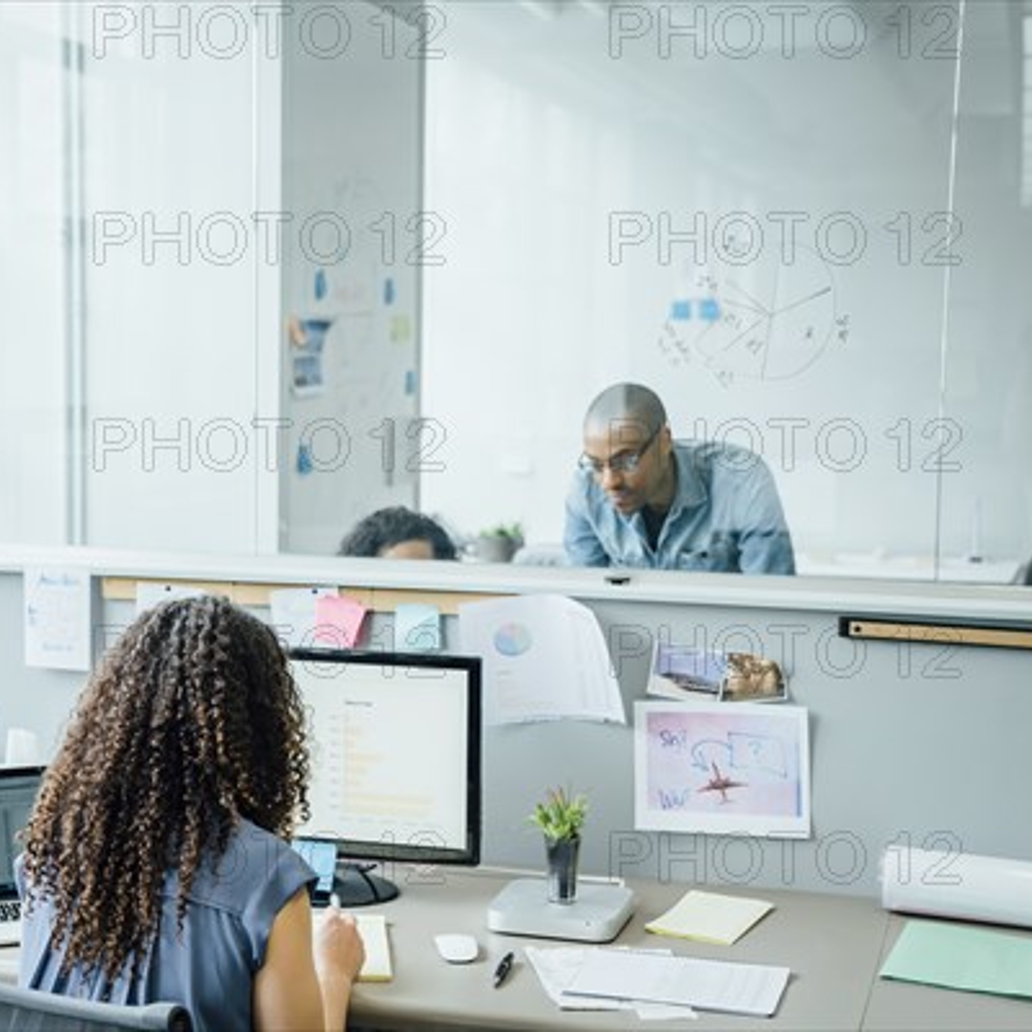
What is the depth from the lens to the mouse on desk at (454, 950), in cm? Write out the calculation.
Edge pixels: (435, 948), (481, 948)
True size across the line of sight ≈ 5.5 cm
Apparent size = 481 - 435 = 46 px
Focal length ≈ 1850 px
Depth = focal length × true size / apparent size = 1850 × 5.5 / 46 = 221.2 cm
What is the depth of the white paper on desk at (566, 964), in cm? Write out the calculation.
Edge pixels: (525, 951), (697, 1017)
True size across the line of sight ≈ 20.8 cm
Apparent size = √((697 - 525)² + (1017 - 951)²) = 184 px
Depth = focal length × true size / apparent size = 1850 × 20.8 / 184 = 209.1 cm
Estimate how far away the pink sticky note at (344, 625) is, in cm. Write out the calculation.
Edge pixels: (314, 612), (368, 612)
True size across the line of sight ≈ 7.4 cm
Apparent size = 368 - 314 = 54 px
Depth = focal length × true size / apparent size = 1850 × 7.4 / 54 = 253.5 cm
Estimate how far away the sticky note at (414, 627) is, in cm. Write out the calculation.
Edge pixels: (393, 627), (441, 627)
True size across the line of sight ≈ 6.6 cm
Apparent size = 441 - 393 = 48 px
Depth = focal length × true size / apparent size = 1850 × 6.6 / 48 = 254.4 cm
